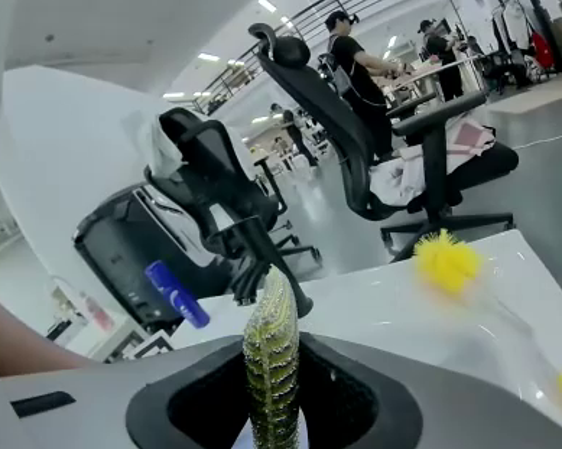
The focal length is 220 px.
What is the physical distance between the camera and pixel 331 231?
1.704 metres

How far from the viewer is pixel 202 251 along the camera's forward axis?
5.402 feet

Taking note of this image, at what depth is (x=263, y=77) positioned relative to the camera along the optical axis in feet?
16.292

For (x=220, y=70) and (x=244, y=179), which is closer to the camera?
(x=244, y=179)

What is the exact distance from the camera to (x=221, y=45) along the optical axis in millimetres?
4606

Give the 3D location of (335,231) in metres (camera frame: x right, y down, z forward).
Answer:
(0.430, 0.056, 1.679)

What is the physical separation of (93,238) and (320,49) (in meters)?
5.634

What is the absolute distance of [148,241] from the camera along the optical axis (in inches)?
51.04

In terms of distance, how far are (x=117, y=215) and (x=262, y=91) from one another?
5199 mm

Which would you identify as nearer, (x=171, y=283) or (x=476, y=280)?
(x=476, y=280)

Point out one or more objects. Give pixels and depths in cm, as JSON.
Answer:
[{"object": "scrubber", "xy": [270, 380], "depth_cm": 7.3}]

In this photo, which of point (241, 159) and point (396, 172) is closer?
point (396, 172)

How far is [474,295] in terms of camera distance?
0.187 meters

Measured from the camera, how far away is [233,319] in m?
0.431

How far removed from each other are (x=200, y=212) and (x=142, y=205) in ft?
1.701

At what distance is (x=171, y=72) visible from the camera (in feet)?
15.363

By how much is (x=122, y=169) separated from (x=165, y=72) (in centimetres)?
458.6

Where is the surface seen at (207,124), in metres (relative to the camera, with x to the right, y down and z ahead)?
(-0.347, -0.474, 0.955)
